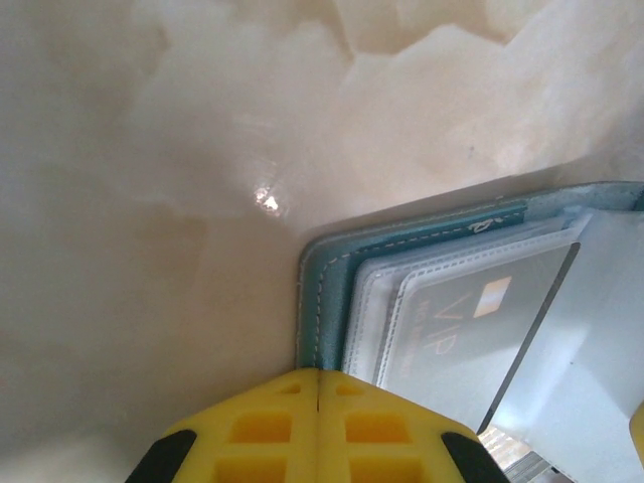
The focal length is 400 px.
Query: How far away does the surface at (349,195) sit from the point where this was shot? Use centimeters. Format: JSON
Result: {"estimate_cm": 7.3}
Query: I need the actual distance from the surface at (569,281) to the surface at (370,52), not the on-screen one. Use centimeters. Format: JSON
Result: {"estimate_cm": 8.8}
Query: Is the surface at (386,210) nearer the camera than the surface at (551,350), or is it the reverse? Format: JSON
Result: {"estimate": "surface at (386,210)"}
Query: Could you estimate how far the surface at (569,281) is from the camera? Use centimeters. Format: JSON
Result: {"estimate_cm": 10.9}
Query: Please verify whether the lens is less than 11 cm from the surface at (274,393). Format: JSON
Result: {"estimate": true}
